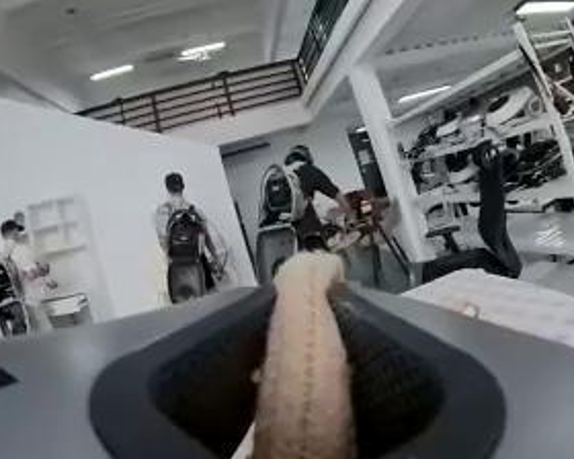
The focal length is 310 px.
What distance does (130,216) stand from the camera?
3.774 m

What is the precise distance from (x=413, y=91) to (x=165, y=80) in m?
6.557

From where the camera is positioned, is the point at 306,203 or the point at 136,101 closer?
the point at 306,203

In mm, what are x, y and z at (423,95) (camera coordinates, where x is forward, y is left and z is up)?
(5339, -2714, 2528)

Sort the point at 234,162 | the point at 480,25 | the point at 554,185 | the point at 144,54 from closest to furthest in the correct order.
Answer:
the point at 554,185
the point at 480,25
the point at 234,162
the point at 144,54

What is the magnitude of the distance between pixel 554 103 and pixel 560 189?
1.727 ft

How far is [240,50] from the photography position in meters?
7.710

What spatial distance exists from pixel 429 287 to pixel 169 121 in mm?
5240

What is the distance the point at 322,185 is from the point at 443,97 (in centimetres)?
116.5

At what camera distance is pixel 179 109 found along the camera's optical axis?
5145 mm

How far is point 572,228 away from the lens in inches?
66.53

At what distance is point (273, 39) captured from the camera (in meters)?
6.601

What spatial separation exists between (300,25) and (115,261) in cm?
730.7

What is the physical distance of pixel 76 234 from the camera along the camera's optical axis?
3.580 meters

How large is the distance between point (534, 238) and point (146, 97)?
591.9 centimetres

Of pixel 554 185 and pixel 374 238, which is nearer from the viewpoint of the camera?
pixel 554 185

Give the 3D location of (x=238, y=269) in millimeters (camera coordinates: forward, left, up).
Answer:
(3984, 597, -507)

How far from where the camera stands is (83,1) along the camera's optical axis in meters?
4.547

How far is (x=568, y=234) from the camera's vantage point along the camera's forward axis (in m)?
1.659

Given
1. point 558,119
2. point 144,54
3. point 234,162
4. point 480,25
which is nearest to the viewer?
point 558,119

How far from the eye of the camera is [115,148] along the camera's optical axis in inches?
143.85

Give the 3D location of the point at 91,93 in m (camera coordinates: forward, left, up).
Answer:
(7.283, 5.553, 3.440)

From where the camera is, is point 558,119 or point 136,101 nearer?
point 558,119
